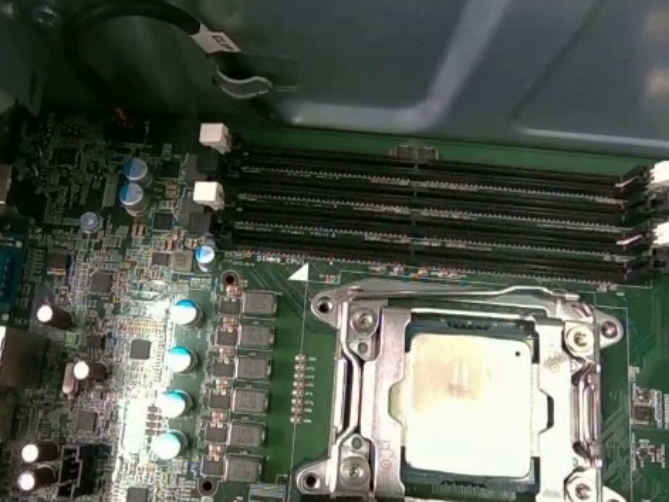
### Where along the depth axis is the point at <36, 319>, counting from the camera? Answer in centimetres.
Around 17.7 cm.

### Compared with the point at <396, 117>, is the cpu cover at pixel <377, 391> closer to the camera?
Yes.

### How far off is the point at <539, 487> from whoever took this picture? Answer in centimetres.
Around 17.1 cm.

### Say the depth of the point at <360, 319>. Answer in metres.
Around 0.180 m.

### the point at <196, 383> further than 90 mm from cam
Yes.

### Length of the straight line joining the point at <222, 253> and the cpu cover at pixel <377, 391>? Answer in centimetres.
Around 6.8 cm.

